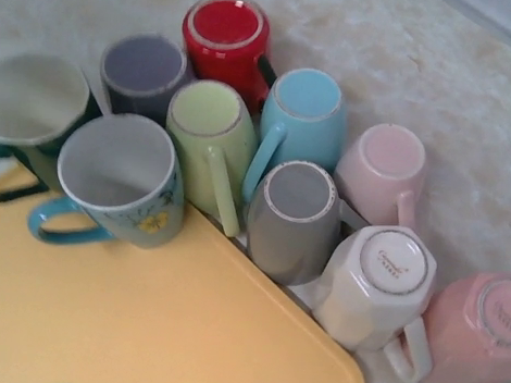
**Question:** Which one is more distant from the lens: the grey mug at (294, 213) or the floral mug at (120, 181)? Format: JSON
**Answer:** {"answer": "floral mug"}

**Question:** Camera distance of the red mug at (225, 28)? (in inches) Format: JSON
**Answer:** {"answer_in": 15.4}

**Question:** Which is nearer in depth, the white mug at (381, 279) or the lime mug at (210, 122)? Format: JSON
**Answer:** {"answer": "white mug"}

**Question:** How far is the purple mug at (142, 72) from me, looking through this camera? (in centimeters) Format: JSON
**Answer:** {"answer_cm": 36.4}

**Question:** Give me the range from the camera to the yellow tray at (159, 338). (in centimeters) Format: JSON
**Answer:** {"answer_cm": 35.7}

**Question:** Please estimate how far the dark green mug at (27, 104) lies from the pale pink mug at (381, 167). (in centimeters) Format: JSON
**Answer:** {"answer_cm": 28.2}

